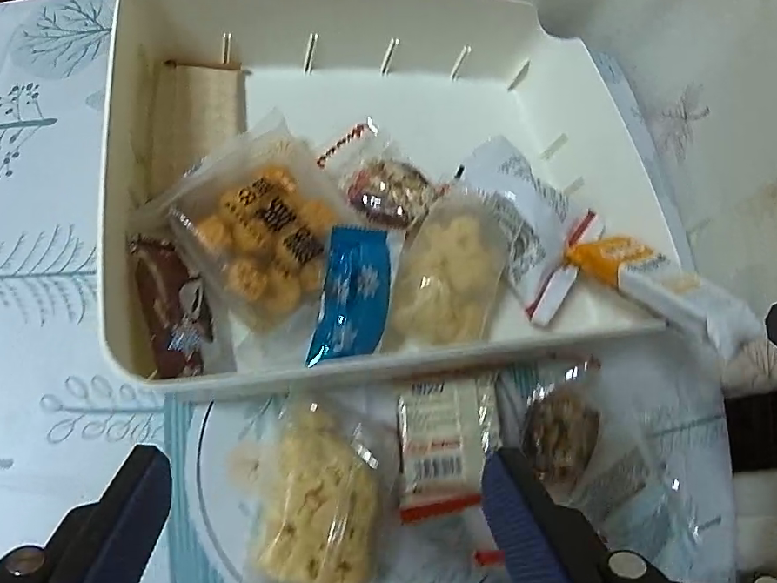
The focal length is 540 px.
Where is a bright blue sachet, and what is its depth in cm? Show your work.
Location: (349, 295)
Opposite edges: (323, 294), (389, 307)
Apparent size = sqrt((389 - 323)^2 + (307 - 294)^2) = 67 px
Actual size: about 3.4 cm
Distance = focal length * actual size / apparent size = 540 * 3.4 / 67 = 27.4 cm
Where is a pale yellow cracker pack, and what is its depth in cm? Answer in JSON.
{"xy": [314, 512], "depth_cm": 25.2}
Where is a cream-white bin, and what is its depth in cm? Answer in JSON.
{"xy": [324, 16], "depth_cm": 31.7}
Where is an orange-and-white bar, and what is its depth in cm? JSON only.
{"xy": [655, 276], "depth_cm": 25.9}
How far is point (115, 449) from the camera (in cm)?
26.7
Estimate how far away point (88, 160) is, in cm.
31.4
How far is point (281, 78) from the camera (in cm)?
35.7
